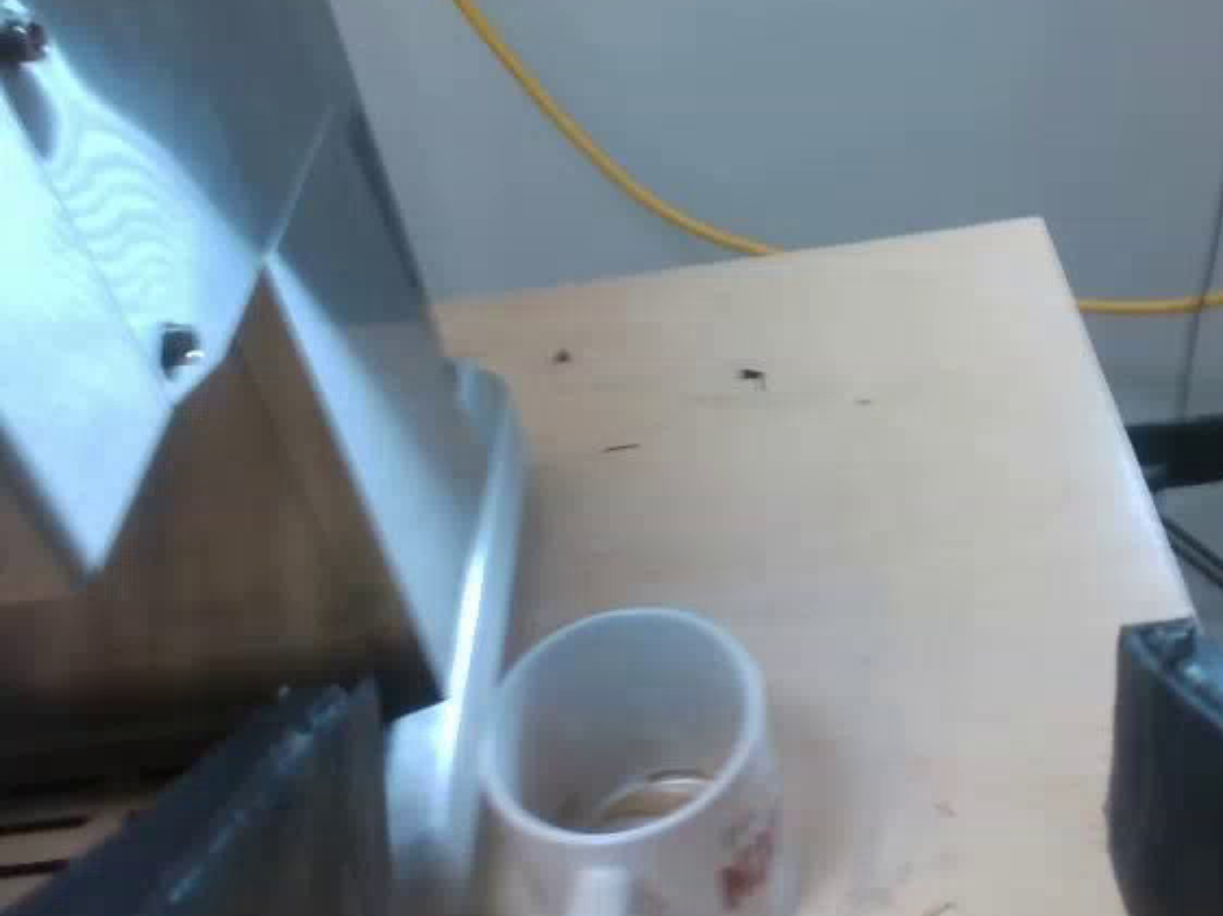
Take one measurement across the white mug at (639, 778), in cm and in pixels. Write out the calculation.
Real span ≈ 8.5 cm
Edge pixels: (484, 778), (777, 778)
Apparent span = 777 − 484 = 293 px
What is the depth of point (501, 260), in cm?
101.2
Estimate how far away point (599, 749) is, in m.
0.423
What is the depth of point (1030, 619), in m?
0.498
